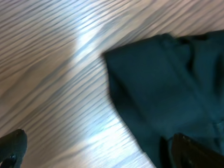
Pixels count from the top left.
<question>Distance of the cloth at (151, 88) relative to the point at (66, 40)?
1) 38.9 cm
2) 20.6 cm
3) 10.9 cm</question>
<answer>3</answer>
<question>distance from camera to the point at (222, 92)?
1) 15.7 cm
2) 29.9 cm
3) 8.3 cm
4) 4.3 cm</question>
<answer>1</answer>
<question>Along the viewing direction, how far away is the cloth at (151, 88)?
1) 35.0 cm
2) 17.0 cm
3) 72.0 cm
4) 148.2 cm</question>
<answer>2</answer>
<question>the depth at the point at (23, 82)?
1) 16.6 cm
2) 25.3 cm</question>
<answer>1</answer>
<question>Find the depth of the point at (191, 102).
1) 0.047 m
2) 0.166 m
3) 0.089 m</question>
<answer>2</answer>
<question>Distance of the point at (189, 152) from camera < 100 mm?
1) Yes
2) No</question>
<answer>1</answer>
